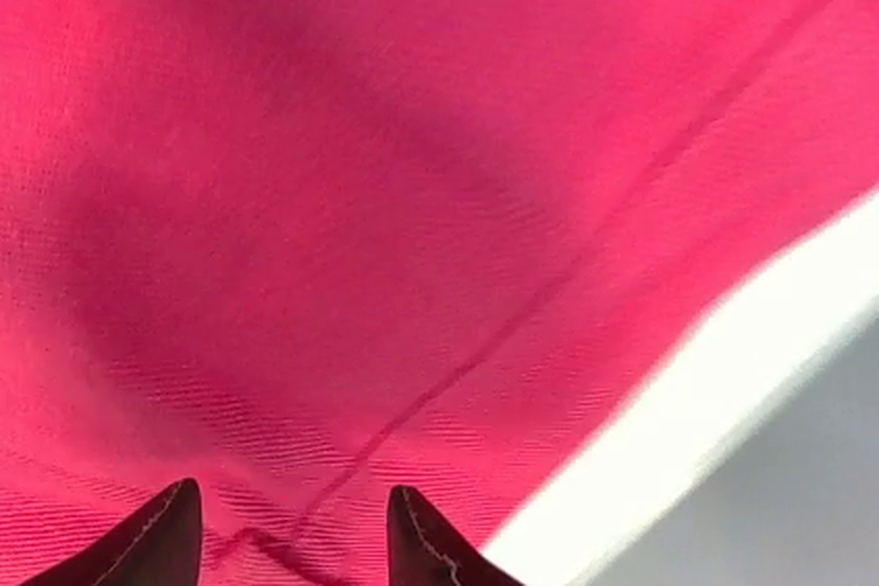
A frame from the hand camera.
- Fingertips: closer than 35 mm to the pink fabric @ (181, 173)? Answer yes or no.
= No.
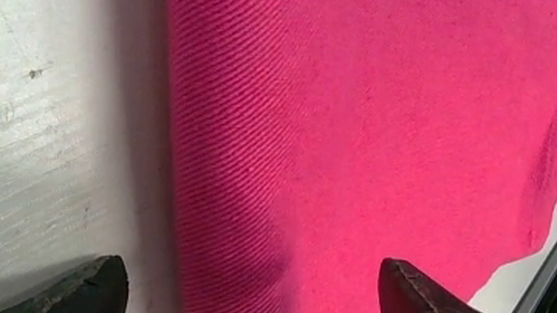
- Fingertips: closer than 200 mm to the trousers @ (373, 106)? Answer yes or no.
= Yes.
